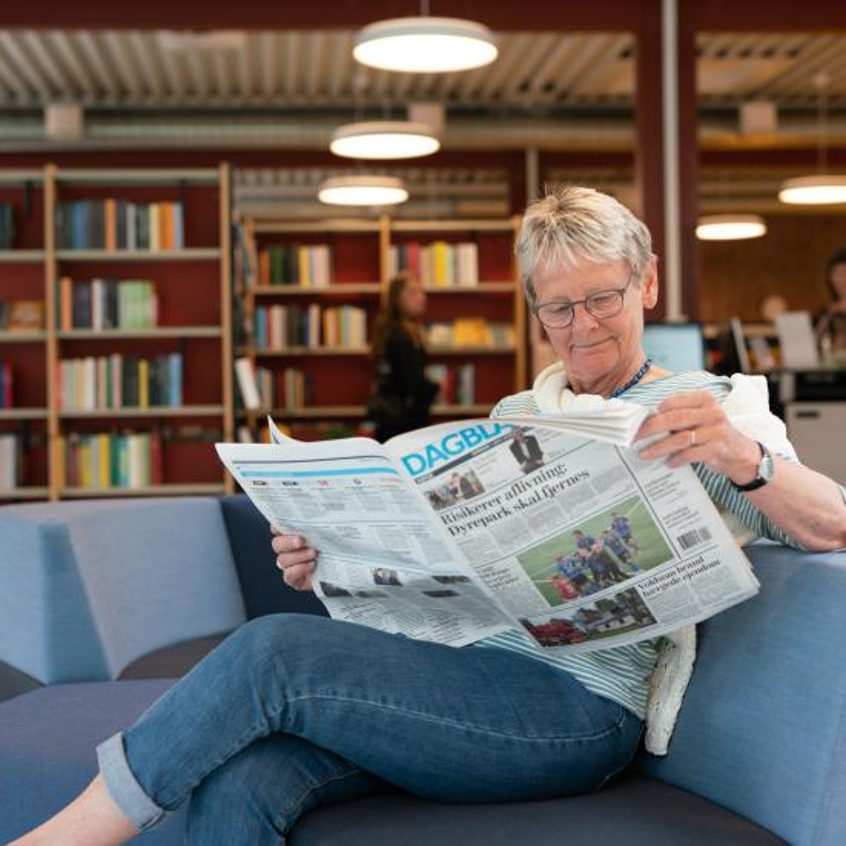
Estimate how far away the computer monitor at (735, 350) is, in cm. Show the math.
Opposite edges: (732, 318), (741, 373)
Physical size ≈ 30.3 cm
Apparent size = sqrt((741 - 732)^2 + (373 - 318)^2) = 56 px
Focal length ≈ 1320 px
Depth = focal length * physical size / apparent size = 1320 * 30.3 / 56 = 714.2 cm
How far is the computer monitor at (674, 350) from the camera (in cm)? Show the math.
Opposite edges: (643, 347), (704, 347)
Physical size ≈ 28.6 cm
Apparent size = 704 - 643 = 61 px
Depth = focal length * physical size / apparent size = 1320 * 28.6 / 61 = 618.9 cm
